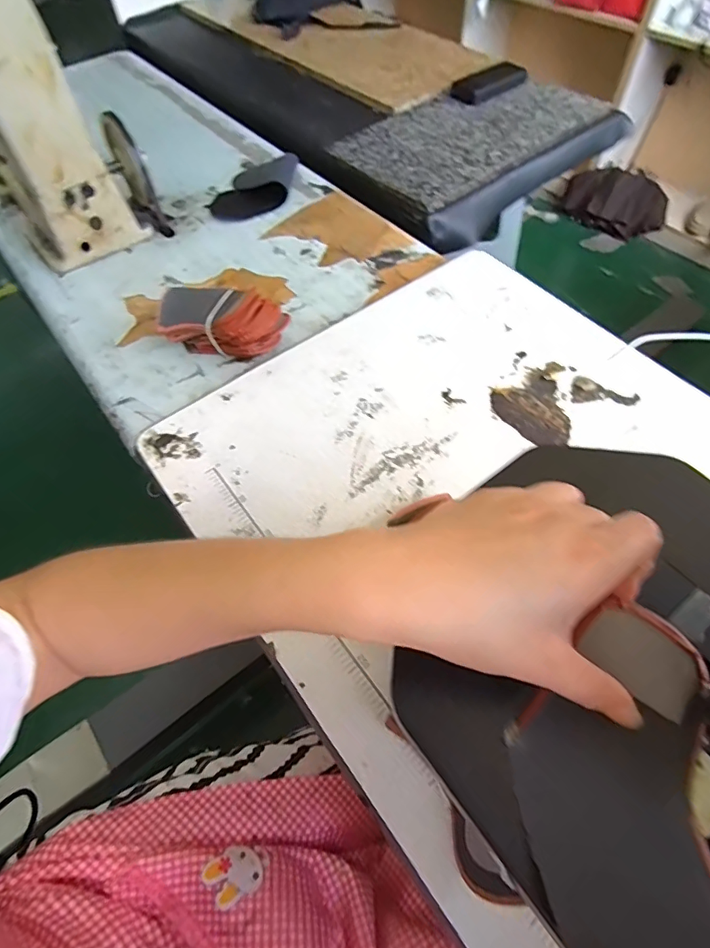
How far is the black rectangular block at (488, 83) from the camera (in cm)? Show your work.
Endpoints: (452, 98), (524, 68)
Real span ≈ 15.8 cm
Span in the image = √((524 − 452)² + (98 − 68)²) = 78 px
Focal length ≈ 480 px
Depth = focal length × real span ÷ span in the image = 480 × 15.8 ÷ 78 = 97.2 cm
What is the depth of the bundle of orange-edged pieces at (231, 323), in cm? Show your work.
Endpoints: (159, 307), (284, 329)
Real span ≈ 15.5 cm
Span in the image = √((284 − 159)² + (329 − 307)²) = 127 px
Depth = focal length × real span ÷ span in the image = 480 × 15.5 ÷ 127 = 58.6 cm
